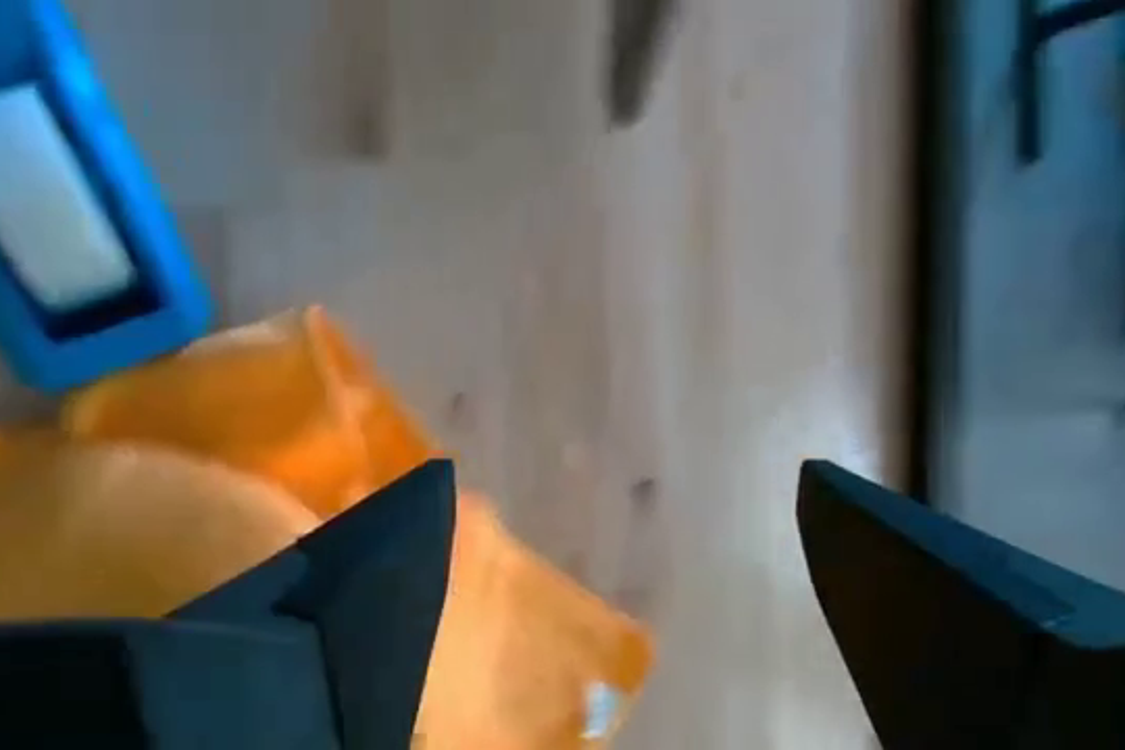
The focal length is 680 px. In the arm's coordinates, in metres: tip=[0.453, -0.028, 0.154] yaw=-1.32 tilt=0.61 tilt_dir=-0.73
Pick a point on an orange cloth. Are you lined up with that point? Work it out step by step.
Orange cloth: at (159, 519)
Going straight down, the gripper lands at: (390, 414)
Offset right in the picture ≈ -0.071 m
Offset up in the picture ≈ -0.023 m
Picture right, in the arm's axes = (cos(yaw), sin(yaw)) = (cos(-1.32), sin(-1.32)) = (0.248, -0.969)
Picture up, in the arm's axes = (-sin(yaw), cos(yaw)) = (0.969, 0.248)
Move = offset right × picture right + offset up × picture up = -0.071 × (0.248, -0.969) + (-0.023) × (0.969, 0.248) = (-0.040, 0.063) m
Target = tip + move = (0.453, -0.028) + (-0.040, 0.063) = (0.413, 0.035) m
Distance to move = √((-0.040)² + 0.063²) = 0.075 m
Lined up (within 0.02 m)? 0.075 ≥ 0.02, so no
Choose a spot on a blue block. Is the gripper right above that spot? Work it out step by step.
Blue block: at (151, 234)
Going straight down, the gripper lands at: (390, 414)
Offset right in the picture ≈ -0.071 m
Offset up in the picture ≈ 0.052 m
Picture right, in the arm's axes = (cos(yaw), sin(yaw)) = (cos(-1.32), sin(-1.32)) = (0.248, -0.969)
Picture up, in the arm's axes = (-sin(yaw), cos(yaw)) = (0.969, 0.248)
Move = offset right × picture right + offset up × picture up = -0.071 × (0.248, -0.969) + 0.052 × (0.969, 0.248) = (0.033, 0.082) m
Target = tip + move = (0.453, -0.028) + (0.033, 0.082) = (0.486, 0.054) m
Distance to move = √(0.033² + 0.082²) = 0.088 m
Lined up (within 0.02 m)? 0.088 ≥ 0.02, so no
